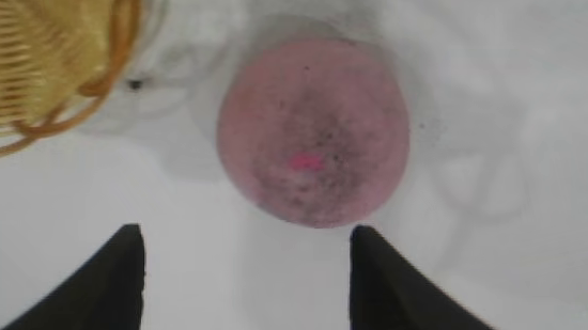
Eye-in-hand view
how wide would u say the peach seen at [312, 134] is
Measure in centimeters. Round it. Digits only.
6

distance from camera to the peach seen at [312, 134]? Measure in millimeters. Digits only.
157

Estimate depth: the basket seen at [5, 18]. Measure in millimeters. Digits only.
191

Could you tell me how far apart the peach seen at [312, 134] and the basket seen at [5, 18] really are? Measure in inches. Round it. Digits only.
5

